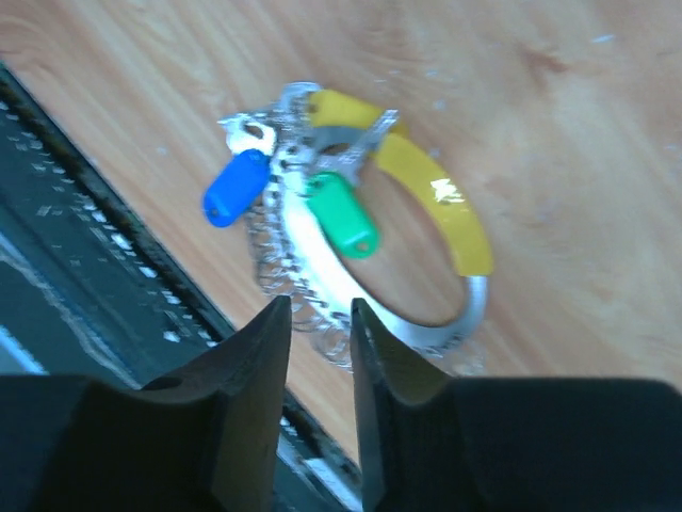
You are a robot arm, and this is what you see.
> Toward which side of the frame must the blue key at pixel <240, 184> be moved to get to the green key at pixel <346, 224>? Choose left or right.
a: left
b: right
b
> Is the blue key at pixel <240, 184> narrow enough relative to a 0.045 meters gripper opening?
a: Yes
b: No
a
